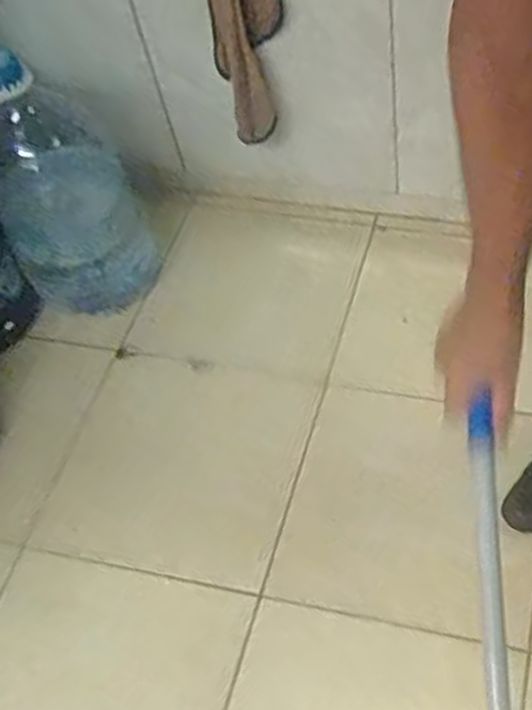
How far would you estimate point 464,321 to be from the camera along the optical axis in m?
0.698

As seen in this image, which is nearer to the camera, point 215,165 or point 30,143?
point 30,143

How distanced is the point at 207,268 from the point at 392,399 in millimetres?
516

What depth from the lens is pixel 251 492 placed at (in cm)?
162.1

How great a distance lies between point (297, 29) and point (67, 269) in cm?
60.1

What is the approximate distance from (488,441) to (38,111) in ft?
3.246

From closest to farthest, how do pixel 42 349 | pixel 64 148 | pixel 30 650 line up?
pixel 30 650, pixel 64 148, pixel 42 349

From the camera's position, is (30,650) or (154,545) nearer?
(30,650)

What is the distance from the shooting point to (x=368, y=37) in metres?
1.326

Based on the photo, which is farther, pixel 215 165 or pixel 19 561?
pixel 215 165

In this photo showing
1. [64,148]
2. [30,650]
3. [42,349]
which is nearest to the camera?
[30,650]

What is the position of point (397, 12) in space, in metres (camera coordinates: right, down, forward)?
(0.211, -0.535, 1.253)

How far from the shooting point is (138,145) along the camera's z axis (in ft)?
5.134

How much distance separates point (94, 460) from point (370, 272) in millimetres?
628

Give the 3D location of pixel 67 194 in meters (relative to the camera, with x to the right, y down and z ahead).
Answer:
(-0.343, -0.278, 1.443)

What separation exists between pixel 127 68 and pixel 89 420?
67.5cm

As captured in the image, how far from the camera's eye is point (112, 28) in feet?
5.027

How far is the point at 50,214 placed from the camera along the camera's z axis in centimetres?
143.4

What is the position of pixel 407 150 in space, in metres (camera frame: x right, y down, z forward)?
(0.261, -0.370, 1.429)

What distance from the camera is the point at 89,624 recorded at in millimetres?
1363

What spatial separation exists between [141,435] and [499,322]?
946mm

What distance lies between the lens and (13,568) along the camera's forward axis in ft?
4.270

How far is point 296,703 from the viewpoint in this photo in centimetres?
112.0
